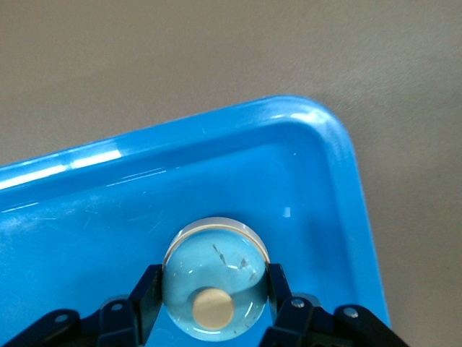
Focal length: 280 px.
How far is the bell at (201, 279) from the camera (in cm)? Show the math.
Real span: about 5.4 cm
Edges: (162, 279), (266, 279)
Span in pixels = 266 - 162 = 104 px
Distance from the camera = focal length * real span / span in pixels = 280 * 5.4 / 104 = 14.5 cm
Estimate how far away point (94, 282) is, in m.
0.184
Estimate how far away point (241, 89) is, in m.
0.175
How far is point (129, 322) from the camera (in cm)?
10.1
